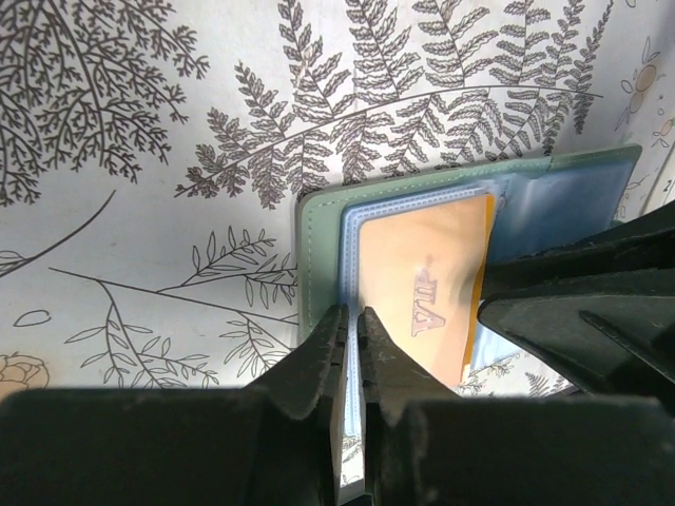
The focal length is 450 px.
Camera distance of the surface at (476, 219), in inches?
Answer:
6.3 inches
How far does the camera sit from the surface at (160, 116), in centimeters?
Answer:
10.0 centimeters
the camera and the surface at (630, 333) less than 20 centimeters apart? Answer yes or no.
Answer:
Yes
